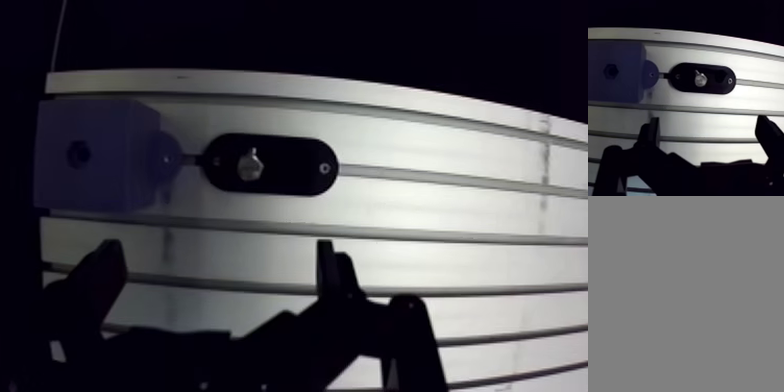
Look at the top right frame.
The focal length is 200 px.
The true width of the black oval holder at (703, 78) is 0.045m.
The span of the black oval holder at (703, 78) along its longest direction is 0.107m.
